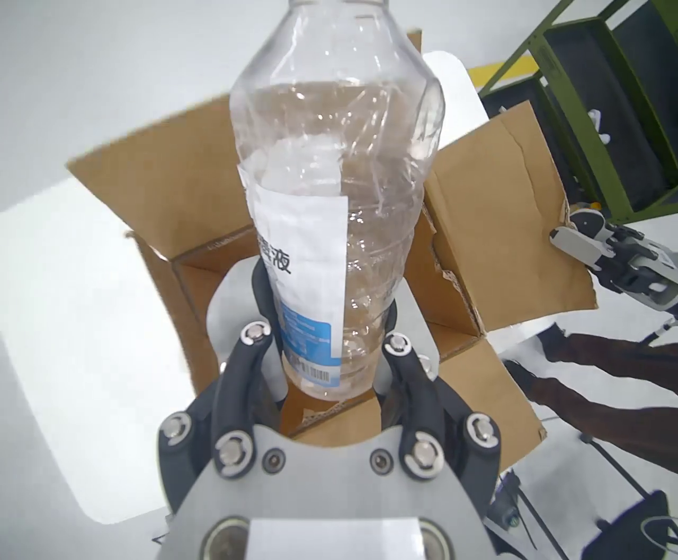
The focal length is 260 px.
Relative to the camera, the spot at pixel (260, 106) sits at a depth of 0.06 m.
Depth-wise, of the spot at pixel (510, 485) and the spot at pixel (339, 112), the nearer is the spot at pixel (339, 112).
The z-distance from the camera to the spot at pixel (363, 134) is 0.06 m.
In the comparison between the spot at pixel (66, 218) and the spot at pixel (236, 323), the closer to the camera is the spot at pixel (236, 323).
